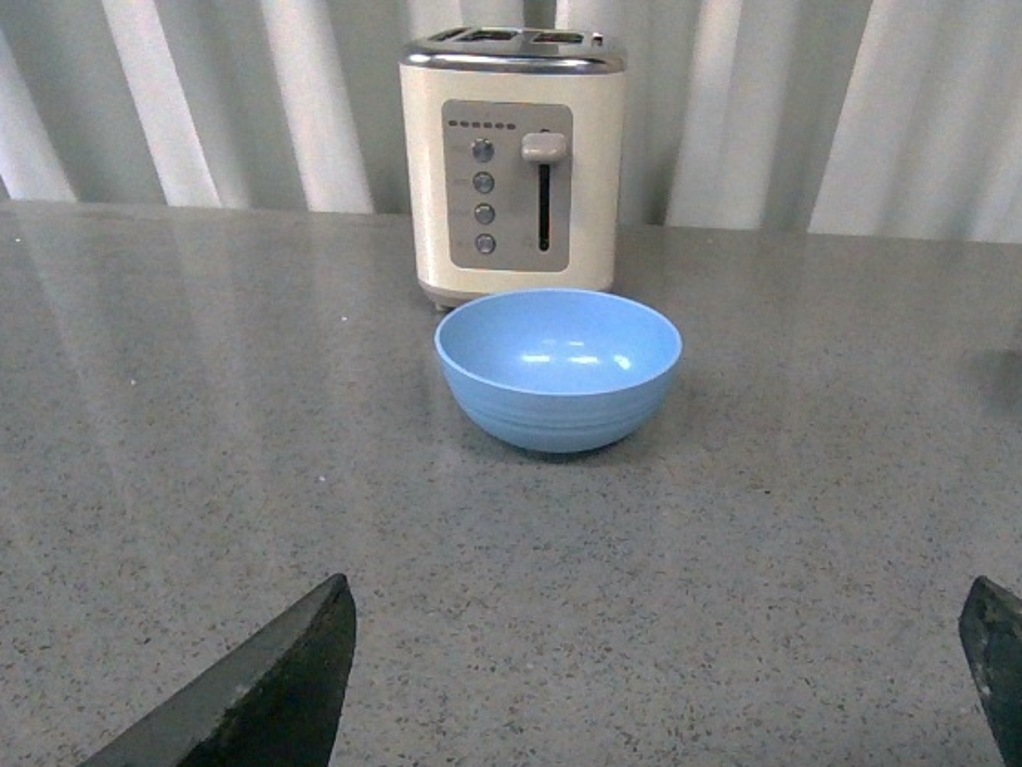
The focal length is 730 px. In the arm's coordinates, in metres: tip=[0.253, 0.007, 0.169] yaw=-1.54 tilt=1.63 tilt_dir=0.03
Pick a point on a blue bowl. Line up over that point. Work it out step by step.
Blue bowl: at (557, 369)
Spot straight below the gripper: below the image
Offset right in the image ≈ -0.021 m
Offset up in the image ≈ 0.352 m
Image right, in the arm's axes = (cos(yaw), sin(yaw)) = (cos(-1.54), sin(-1.54)) = (0.031, -1.000)
Image up, in the arm's axes = (-sin(yaw), cos(yaw)) = (1.000, 0.031)
Move = offset right · image right + offset up · image up = -0.021 · (0.031, -1.000) + 0.352 · (1.000, 0.031) = (0.351, 0.032) m
New position = tip + move = (0.253, 0.007) + (0.351, 0.032) = (0.604, 0.039) m
Distance to move = √(0.351² + 0.032²) = 0.352 m
Lined up already (within 0.02 m)? 0.352 ≥ 0.02, so no
